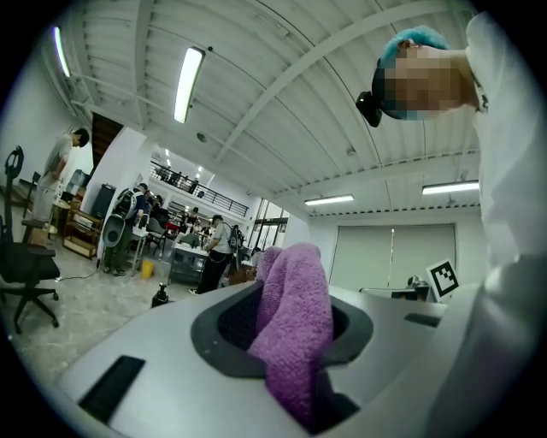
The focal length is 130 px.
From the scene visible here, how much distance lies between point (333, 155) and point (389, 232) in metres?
2.870

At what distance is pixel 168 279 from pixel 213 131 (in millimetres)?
2898

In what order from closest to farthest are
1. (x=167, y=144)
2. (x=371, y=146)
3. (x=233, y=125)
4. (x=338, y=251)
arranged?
(x=371, y=146) < (x=233, y=125) < (x=167, y=144) < (x=338, y=251)

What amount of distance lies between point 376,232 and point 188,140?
5.336 meters

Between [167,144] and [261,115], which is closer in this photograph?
[261,115]

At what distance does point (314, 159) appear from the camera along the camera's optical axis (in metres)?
2.113

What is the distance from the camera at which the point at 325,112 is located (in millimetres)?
1256

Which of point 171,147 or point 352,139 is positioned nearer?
point 352,139

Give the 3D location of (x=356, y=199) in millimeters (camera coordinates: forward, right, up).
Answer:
(2943, 2058, 477)

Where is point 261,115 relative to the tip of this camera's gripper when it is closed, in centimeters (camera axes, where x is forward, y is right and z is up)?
(141.4, -21.0, 149.2)

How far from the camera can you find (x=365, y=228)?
3.489m

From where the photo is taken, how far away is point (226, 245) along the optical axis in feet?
7.443

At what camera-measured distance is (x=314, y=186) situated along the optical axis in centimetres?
283.4

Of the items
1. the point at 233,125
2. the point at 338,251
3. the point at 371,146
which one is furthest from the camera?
the point at 338,251

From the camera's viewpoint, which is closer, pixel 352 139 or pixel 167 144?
pixel 352 139

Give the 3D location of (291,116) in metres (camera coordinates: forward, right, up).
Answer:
(1.446, 0.205, 1.350)

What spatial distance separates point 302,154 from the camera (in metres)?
2.084

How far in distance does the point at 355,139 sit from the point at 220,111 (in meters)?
2.012

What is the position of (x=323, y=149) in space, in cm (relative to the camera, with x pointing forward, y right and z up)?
(184.2, 76.2, 110.3)

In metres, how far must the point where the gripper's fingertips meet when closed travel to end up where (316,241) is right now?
4.644

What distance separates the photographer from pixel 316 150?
6.231ft

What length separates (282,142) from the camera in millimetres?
1935

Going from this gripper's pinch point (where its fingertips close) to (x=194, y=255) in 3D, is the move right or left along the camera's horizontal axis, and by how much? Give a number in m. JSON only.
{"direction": "left", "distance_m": 1.597}

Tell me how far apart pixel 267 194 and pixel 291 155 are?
1674 mm

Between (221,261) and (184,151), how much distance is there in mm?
2519

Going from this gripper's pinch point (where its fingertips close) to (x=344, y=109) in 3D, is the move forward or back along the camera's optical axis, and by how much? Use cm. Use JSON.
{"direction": "forward", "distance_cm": 102.9}

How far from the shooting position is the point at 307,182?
289.7cm
